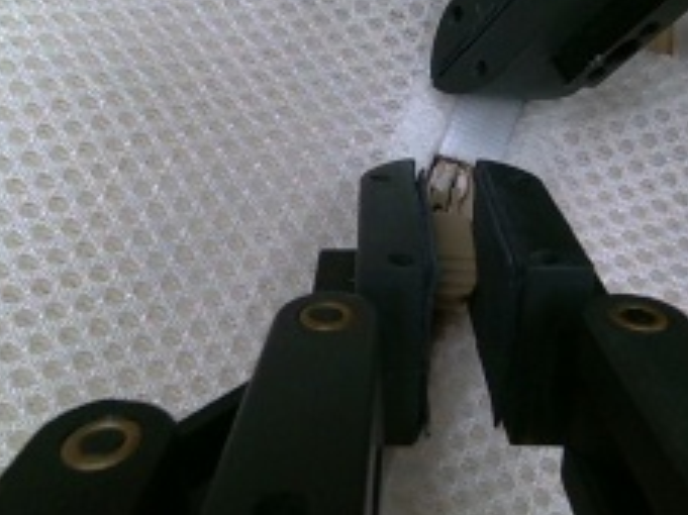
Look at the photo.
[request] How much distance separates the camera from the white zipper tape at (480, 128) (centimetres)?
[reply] Approx. 11 cm
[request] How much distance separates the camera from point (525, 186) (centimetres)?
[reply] Approx. 9 cm
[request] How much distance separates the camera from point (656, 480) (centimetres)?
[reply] Approx. 5 cm
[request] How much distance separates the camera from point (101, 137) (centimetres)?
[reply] Approx. 11 cm
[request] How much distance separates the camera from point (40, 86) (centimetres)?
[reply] Approx. 12 cm
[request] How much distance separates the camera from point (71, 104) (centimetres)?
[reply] Approx. 12 cm
